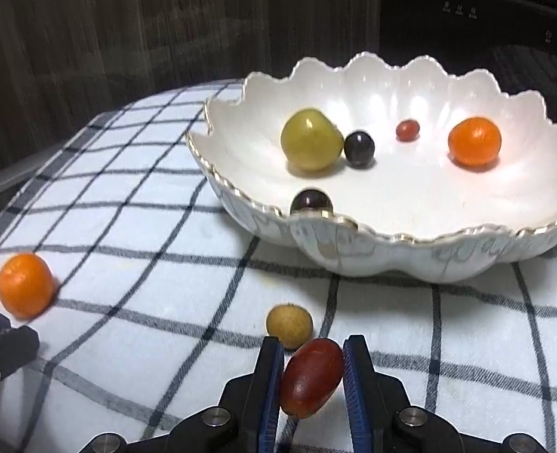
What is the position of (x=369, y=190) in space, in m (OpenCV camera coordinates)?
(0.067, -0.027, 0.265)

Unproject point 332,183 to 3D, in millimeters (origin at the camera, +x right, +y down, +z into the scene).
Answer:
(41, -33, 277)

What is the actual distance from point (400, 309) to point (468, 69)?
49.4cm

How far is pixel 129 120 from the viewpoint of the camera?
0.436m

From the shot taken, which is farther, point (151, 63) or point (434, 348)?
point (151, 63)

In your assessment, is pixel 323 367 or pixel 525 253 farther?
pixel 525 253

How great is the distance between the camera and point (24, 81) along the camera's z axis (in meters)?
0.461

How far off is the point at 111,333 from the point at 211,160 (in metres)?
0.125

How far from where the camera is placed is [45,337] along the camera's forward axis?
19.3cm

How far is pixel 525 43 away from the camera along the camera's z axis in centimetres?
37.8

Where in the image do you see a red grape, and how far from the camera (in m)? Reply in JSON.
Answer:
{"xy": [310, 377], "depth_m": 0.105}

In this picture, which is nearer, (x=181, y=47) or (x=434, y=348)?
(x=434, y=348)

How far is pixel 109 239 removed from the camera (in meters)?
0.262

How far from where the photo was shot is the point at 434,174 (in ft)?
0.899

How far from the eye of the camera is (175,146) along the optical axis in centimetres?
36.5

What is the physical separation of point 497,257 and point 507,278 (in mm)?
65

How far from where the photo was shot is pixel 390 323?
182 mm

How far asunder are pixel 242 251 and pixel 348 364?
0.147m

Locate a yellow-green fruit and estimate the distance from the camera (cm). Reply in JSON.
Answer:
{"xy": [311, 138], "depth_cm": 26.4}
